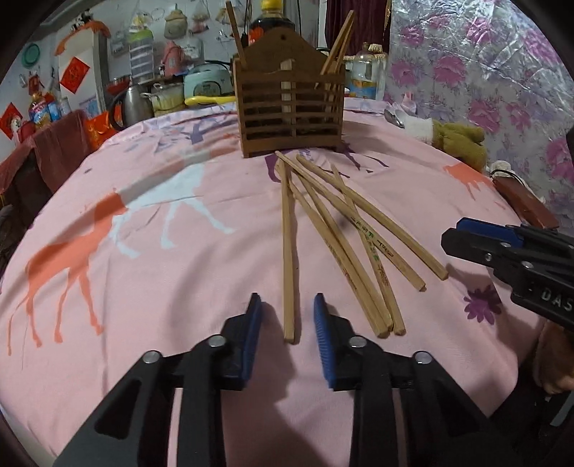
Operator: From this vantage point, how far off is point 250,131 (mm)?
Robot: 251 mm.
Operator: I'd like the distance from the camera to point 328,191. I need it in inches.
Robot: 8.3 in.
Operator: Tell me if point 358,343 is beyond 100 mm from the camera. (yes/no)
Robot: No.
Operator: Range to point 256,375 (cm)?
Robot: 9.5 cm.
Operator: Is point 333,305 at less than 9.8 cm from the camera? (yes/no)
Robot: No.
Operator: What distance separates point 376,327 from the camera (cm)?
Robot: 11.2 cm.
